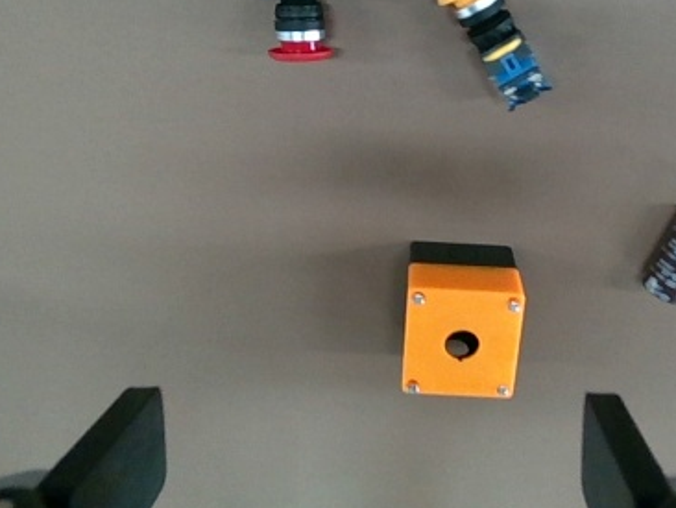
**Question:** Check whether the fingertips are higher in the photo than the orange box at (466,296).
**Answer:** No.

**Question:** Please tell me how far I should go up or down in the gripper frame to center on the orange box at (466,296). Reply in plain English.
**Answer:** The gripper should go 61 millimetres down.

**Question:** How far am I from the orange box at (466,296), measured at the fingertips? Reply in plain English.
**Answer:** The orange box is 277 millimetres away.

